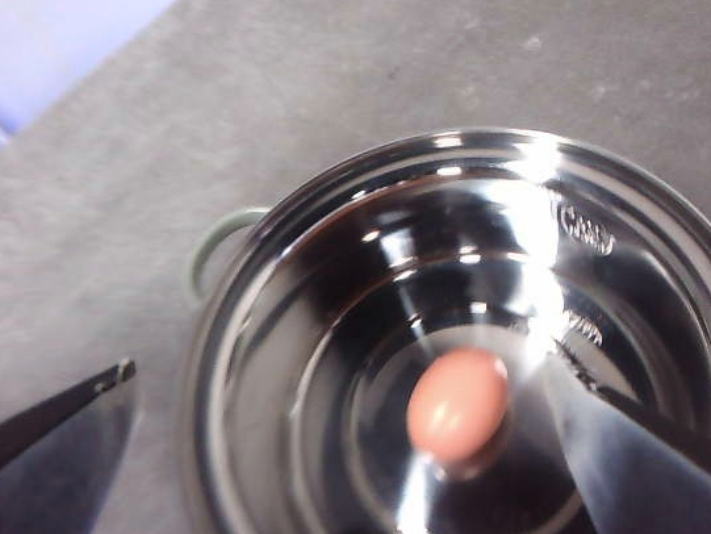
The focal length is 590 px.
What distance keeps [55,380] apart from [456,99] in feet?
1.255

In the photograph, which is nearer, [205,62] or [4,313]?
[4,313]

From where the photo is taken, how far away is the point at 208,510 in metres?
0.232

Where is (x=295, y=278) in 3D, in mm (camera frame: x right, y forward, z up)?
(-30, 291, -6)

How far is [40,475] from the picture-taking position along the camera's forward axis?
9.3cm

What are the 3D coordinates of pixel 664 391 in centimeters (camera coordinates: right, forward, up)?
(13.0, 25.3, -5.2)

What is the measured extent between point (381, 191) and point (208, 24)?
1.462ft

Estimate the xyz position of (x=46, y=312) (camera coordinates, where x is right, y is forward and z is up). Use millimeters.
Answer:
(-253, 486, -37)

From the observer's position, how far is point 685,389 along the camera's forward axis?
238mm

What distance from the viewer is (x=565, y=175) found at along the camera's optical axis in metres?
0.257

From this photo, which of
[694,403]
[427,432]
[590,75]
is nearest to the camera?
[694,403]

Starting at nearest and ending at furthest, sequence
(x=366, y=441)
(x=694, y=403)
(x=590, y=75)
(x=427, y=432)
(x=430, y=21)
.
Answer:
(x=694, y=403) < (x=427, y=432) < (x=366, y=441) < (x=590, y=75) < (x=430, y=21)

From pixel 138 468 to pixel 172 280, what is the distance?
0.469ft

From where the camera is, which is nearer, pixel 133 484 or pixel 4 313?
pixel 133 484

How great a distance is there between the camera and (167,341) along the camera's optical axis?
17.30 inches

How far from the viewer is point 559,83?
463mm

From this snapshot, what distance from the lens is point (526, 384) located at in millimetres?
310

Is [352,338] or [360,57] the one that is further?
[360,57]

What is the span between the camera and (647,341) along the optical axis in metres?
0.261

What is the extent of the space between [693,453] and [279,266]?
214 millimetres

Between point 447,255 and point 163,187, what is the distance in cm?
31.1

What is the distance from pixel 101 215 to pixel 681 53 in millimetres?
489

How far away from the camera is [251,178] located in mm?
502
